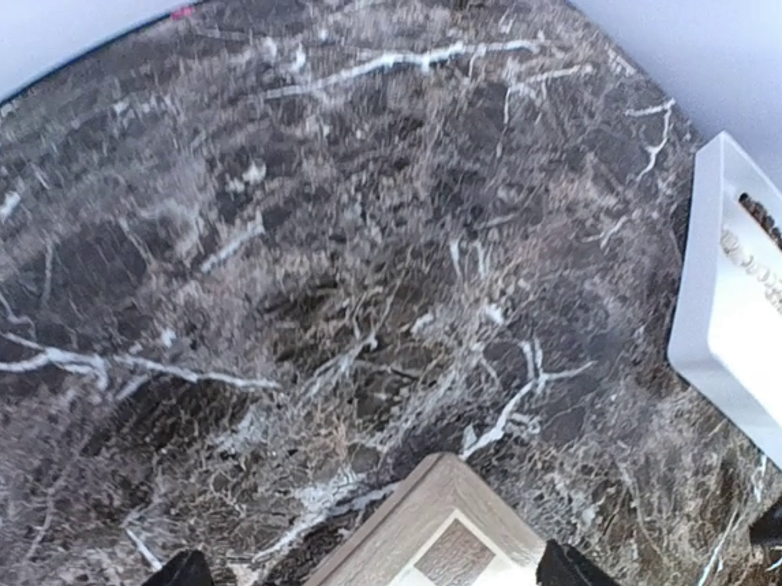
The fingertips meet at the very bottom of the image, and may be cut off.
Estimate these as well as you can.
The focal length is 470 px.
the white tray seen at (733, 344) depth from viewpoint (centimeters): 31.2
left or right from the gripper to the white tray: right
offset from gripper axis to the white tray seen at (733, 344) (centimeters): right by 30.9, then down by 5.1
